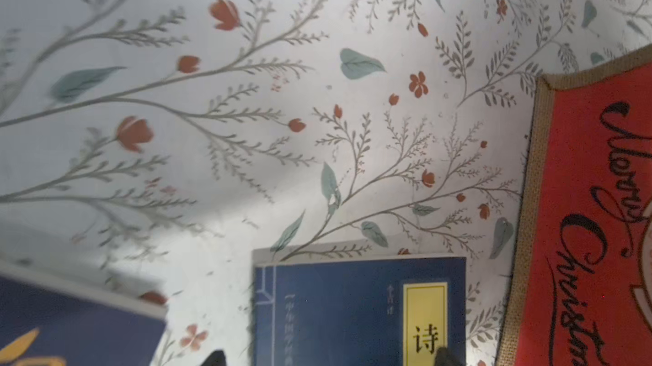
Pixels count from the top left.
**Image-frame direction for moving the yellow label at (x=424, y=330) into line with the gripper: left or right?**
left

**For the yellow label at (x=424, y=330) to reach the location of the navy book at (x=354, y=322), what distances along the camera's left/right, up/down and forward/back are needed? I need it in centimeters.**
4.5 centimeters left; 1.1 centimeters up; 1.5 centimeters back

